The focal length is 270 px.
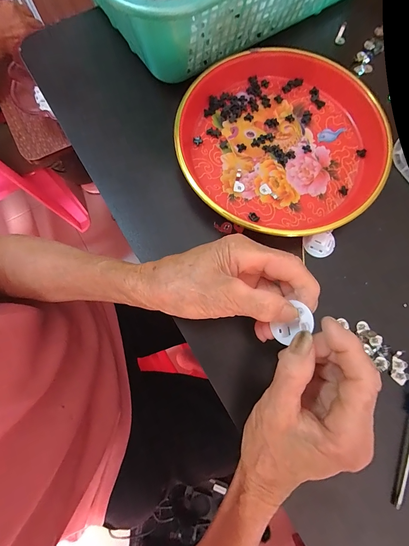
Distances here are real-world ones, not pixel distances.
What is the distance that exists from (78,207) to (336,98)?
893 mm

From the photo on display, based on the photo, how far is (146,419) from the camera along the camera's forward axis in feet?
1.297

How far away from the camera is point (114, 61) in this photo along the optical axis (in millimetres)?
340

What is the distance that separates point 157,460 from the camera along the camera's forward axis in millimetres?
367

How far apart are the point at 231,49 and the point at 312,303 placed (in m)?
0.305

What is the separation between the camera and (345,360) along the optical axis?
168 mm

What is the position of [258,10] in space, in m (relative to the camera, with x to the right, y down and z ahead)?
(0.056, -0.271, 0.279)

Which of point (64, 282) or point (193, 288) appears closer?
point (193, 288)

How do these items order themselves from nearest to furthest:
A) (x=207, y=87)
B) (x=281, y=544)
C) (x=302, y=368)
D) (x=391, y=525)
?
(x=302, y=368), (x=391, y=525), (x=207, y=87), (x=281, y=544)

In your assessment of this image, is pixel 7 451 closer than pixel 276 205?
Yes

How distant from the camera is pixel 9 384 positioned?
0.668 feet

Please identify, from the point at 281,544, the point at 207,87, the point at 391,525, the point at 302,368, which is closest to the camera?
the point at 302,368

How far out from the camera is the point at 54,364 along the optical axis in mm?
264

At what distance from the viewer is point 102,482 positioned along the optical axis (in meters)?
0.330

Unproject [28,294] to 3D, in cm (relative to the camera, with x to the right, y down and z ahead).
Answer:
(-18.1, 2.3, 27.9)

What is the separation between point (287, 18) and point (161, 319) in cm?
47.8

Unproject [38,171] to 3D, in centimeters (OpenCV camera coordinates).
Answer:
(-48.4, -29.4, 78.6)

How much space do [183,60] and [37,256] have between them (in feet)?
0.830

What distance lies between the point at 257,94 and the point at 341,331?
28.4 cm

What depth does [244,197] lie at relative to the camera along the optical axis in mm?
287

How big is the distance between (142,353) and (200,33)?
46.8cm

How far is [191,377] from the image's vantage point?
460 millimetres

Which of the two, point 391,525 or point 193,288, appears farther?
point 391,525
